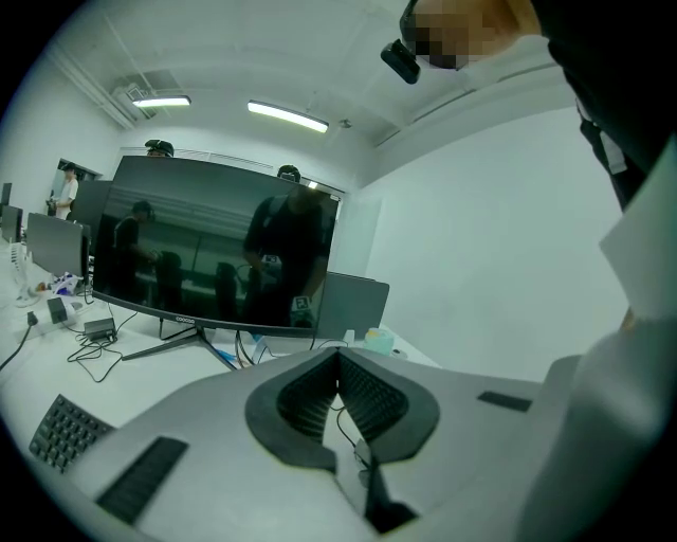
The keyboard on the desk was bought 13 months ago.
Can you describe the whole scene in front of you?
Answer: I see a white room with ceiling lights and a long white desk holding several monitors, a keyboard, and some cables and adapters. A large dark monitor stands in the middle and reflects people in the room. Other people are partly visible behind it and in the background, and someone is close by at the upper right.
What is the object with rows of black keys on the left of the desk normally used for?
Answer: Typing on a computer
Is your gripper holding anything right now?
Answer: No, the gripper isn't holding anything.
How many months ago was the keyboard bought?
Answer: The keyboard was bought 13 months ago.
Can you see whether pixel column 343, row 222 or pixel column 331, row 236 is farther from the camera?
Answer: Pixel column 343, row 222.
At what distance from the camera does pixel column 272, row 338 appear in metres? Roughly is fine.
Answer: Approximately 0.48 metres.
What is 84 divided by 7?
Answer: 84 divided by 7 is 12.
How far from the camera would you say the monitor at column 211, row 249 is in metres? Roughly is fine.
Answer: Approximately 0.28 metres.
